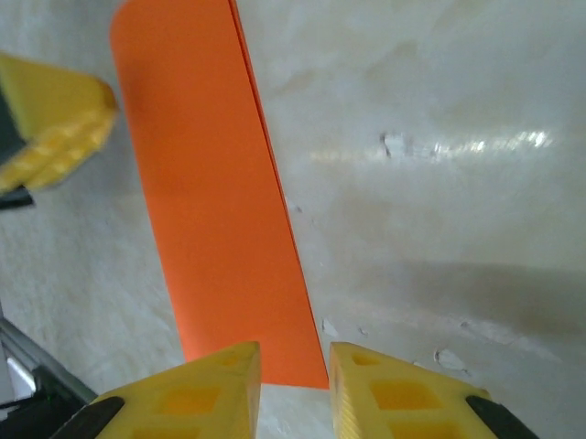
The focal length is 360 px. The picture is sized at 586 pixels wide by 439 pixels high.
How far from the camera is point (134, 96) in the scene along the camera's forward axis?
8.06 inches

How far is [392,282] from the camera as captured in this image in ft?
0.414

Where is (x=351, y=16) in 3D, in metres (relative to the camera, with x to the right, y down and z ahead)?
(0.019, -0.068, 0.117)

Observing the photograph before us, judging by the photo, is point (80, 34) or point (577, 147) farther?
point (80, 34)

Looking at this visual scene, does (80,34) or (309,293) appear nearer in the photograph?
(309,293)

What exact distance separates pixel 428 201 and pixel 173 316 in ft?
0.584

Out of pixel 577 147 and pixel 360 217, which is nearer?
pixel 577 147

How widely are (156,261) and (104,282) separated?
0.301ft

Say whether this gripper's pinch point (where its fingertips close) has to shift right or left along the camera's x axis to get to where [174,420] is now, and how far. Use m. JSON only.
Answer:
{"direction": "left", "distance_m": 0.020}

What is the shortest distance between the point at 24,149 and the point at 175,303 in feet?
0.378

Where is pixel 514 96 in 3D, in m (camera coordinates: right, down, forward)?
(0.058, -0.033, 0.093)

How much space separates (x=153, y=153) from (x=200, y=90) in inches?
2.09

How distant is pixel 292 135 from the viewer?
0.142 metres

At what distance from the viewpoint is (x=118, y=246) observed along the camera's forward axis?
0.850ft

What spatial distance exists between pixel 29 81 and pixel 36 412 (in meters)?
0.414

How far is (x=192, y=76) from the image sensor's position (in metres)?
0.169

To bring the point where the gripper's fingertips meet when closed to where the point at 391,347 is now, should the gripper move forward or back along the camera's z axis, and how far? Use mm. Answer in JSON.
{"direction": "forward", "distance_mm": 38}

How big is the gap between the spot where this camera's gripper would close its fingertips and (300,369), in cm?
7.6

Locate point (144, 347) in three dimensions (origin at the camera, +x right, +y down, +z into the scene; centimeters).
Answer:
(-11.0, 9.1, 26.4)

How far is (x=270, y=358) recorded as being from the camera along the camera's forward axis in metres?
0.173

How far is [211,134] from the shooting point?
16.8cm

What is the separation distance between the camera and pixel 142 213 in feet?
0.750

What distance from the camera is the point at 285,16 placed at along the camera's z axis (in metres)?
0.133

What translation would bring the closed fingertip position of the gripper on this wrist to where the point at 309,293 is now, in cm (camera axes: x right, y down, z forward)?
(0.6, -0.6, 5.8)

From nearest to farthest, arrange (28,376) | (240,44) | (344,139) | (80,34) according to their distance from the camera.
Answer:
(344,139) → (240,44) → (80,34) → (28,376)

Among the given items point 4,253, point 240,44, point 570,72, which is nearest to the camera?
point 570,72

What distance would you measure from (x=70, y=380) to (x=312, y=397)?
36.7 centimetres
